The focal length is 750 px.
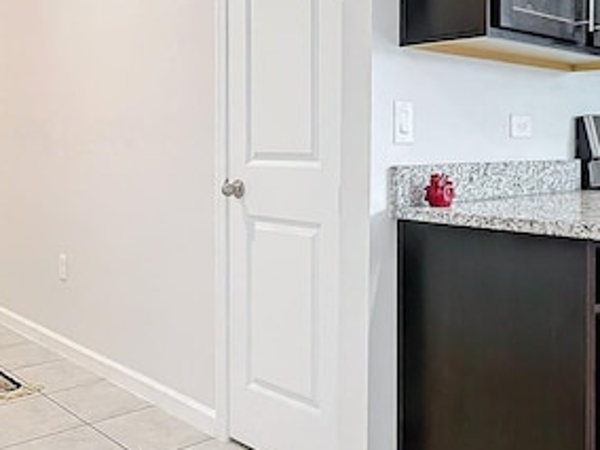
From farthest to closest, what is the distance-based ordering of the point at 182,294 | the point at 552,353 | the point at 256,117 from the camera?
the point at 182,294
the point at 256,117
the point at 552,353

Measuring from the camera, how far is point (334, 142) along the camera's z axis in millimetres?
2166

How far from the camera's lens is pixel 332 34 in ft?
7.10

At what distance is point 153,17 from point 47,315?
1.75m

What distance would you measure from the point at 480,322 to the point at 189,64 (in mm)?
1527

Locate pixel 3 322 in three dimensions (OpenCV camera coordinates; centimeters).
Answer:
(-167, 53, 448)

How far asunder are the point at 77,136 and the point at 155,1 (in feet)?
3.03

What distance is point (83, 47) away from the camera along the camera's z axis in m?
3.51

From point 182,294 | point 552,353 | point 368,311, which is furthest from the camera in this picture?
point 182,294

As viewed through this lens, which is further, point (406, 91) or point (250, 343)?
point (250, 343)

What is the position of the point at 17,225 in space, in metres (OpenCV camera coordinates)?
(-1.52, -0.01, 4.25)

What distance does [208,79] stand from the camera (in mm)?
2698

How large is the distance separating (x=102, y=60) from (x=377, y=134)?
1.83m

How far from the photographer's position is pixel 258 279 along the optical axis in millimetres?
2530

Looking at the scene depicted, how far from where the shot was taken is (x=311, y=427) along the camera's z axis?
238 centimetres

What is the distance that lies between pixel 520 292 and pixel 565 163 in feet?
3.48

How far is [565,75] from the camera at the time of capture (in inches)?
105

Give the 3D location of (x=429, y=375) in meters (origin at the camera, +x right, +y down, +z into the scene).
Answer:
(0.35, 0.39, 2.01)

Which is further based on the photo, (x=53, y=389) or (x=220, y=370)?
(x=53, y=389)

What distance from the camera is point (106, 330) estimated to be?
3.46 m

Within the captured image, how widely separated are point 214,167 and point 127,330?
98 cm

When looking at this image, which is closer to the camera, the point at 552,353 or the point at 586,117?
the point at 552,353

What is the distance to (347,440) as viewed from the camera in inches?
83.2
